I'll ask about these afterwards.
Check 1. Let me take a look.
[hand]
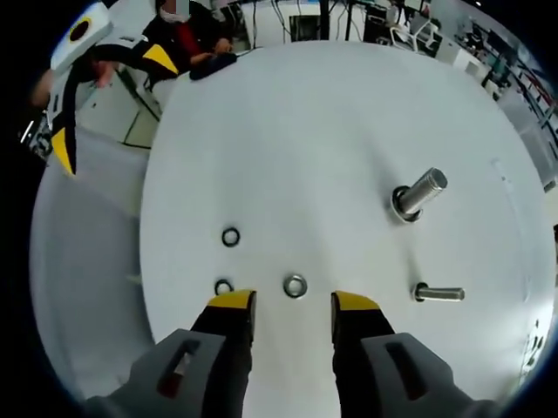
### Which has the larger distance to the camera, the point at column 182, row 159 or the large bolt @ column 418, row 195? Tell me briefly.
The point at column 182, row 159 is further away.

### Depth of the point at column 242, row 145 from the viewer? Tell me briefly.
The depth is 194 millimeters.

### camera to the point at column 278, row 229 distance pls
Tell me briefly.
The depth is 157 millimeters.

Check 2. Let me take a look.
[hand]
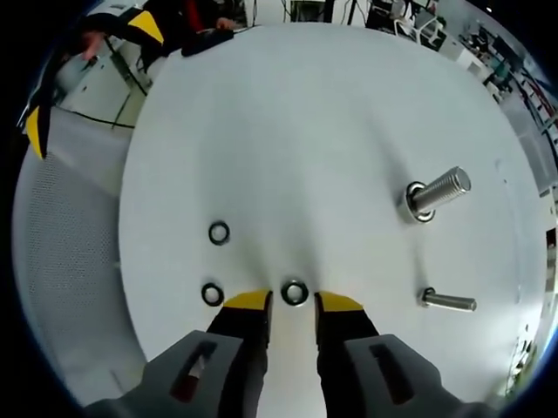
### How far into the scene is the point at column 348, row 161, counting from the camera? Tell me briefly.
Somewhere near 146 millimeters.

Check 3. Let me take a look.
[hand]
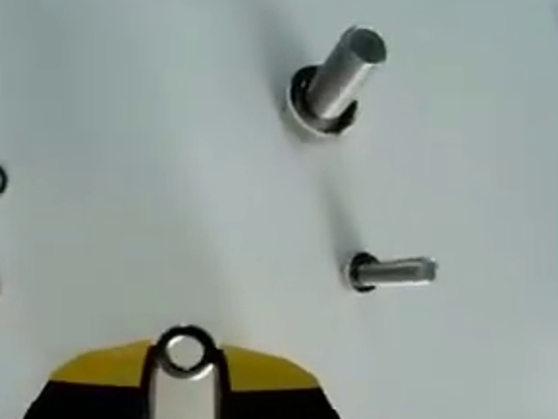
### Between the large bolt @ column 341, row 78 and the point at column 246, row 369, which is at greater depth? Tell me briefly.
The large bolt @ column 341, row 78 is deeper.

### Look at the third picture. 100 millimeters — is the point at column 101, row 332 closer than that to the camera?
no

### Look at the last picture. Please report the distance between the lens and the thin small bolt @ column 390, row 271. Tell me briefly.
Estimated at 157 millimeters.

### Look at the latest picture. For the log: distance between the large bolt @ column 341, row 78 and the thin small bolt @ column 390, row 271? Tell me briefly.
Just about 76 millimeters.

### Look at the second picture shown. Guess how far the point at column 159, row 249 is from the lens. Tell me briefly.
Around 130 millimeters.

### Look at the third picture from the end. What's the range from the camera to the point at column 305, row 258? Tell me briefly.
Somewhere near 147 millimeters.

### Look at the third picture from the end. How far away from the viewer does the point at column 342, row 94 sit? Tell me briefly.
Estimated at 215 millimeters.

